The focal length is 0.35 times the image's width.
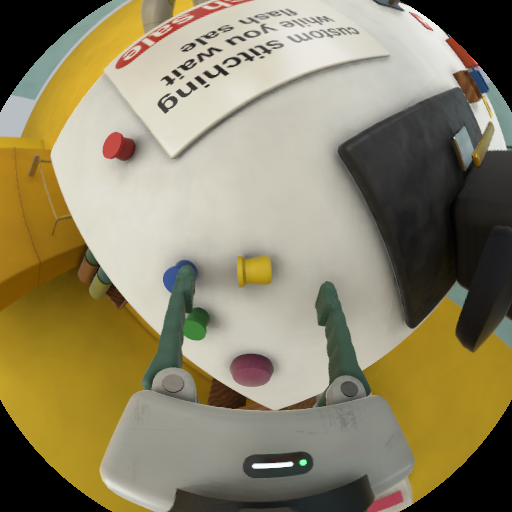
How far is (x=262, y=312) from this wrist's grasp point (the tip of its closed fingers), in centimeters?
6.8

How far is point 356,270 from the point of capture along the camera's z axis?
0.209 m

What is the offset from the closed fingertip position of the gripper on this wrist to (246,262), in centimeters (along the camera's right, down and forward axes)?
(-1.1, -2.6, 0.8)

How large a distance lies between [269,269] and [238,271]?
0.031 m

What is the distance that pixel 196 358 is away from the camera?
0.845 ft

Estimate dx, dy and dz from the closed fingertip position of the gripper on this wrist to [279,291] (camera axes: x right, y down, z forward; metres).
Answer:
(0.028, 0.012, 0.043)

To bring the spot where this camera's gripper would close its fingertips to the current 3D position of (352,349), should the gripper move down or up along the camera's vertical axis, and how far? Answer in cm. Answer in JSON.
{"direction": "down", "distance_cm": 2.4}

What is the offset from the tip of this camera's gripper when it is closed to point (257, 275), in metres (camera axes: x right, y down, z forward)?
(0.000, -0.013, 0.003)

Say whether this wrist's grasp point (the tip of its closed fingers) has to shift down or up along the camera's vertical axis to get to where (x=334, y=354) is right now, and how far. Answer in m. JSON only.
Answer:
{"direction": "down", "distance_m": 0.029}

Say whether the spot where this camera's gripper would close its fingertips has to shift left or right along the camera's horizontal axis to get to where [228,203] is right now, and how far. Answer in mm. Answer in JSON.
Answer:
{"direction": "left", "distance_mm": 32}

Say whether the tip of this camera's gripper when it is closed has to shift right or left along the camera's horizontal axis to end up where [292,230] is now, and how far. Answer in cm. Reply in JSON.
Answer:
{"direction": "right", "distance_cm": 3.9}

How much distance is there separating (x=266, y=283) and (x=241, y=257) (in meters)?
0.038

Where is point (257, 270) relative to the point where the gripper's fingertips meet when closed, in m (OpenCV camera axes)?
(0.000, -0.018, 0.003)

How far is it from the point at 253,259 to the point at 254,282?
0.94 inches

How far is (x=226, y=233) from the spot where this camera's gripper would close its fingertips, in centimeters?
7.1

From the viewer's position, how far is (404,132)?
12.5 cm

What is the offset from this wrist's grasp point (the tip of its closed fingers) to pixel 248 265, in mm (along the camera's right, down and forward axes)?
(-9, -23, 6)

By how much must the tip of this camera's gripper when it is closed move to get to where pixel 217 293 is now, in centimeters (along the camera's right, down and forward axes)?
(-5.1, 1.5, 4.4)

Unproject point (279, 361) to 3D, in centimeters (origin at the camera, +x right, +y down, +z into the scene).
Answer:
(3.9, 17.6, 25.7)

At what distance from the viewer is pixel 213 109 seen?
0.477ft
